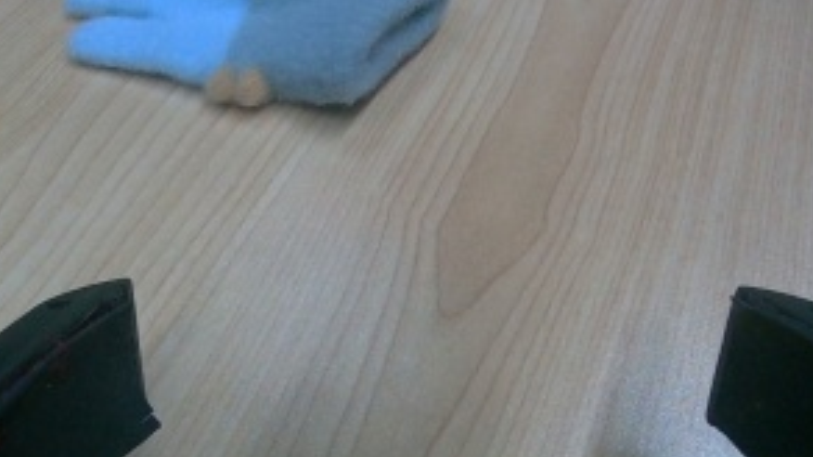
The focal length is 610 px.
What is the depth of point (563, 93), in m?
0.164
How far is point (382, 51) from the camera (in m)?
0.163
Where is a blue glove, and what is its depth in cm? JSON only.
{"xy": [260, 26], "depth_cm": 17.0}
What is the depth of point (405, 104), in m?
0.167
